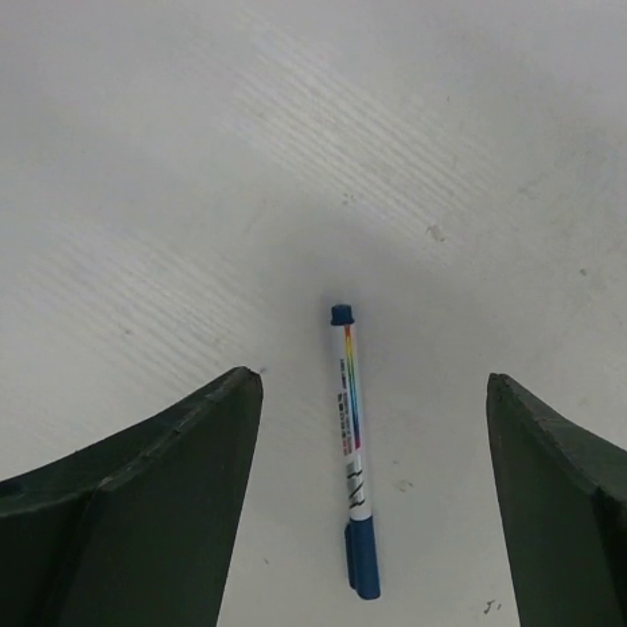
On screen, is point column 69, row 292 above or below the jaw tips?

Above.

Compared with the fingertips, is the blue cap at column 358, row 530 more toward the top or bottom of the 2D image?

Bottom.

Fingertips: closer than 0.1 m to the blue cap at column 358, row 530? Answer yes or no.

No.

